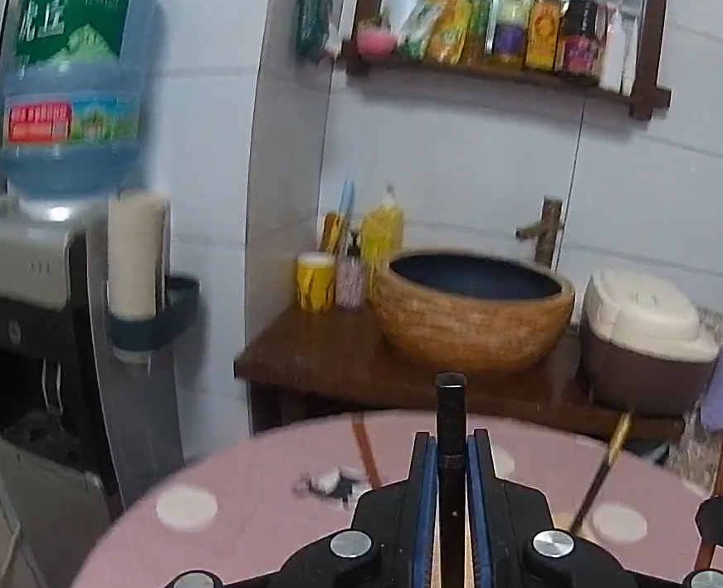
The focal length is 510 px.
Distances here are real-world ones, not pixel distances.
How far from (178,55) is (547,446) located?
0.884 m

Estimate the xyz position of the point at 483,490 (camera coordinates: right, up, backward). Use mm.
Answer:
(23, -38, -91)

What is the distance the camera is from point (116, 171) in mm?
763

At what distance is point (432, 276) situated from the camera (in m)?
1.078

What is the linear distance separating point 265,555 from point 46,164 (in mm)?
627

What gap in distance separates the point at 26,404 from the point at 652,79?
1.457m

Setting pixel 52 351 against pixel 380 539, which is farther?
pixel 52 351

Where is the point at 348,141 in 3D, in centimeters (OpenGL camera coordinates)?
(-3.9, 36.3, -118.3)

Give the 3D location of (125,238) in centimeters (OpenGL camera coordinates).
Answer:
(-33.7, 7.9, -66.5)

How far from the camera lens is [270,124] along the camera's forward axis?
2.889ft

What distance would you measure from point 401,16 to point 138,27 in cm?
63.6

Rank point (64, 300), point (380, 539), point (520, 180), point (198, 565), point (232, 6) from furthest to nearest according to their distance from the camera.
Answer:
point (520, 180) → point (232, 6) → point (64, 300) → point (198, 565) → point (380, 539)

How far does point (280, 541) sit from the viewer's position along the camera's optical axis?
0.475m

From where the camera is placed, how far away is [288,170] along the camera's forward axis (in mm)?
1014

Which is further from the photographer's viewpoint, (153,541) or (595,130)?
(595,130)

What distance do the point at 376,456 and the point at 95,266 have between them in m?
0.487

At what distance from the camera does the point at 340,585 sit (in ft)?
0.232

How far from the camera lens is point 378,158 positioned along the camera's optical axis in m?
1.179

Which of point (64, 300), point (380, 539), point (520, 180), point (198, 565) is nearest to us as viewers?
point (380, 539)

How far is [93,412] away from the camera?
72.4 cm

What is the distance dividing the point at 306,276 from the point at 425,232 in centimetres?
30.7

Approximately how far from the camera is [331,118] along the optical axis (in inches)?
46.31

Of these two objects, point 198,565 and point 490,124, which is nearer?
point 198,565
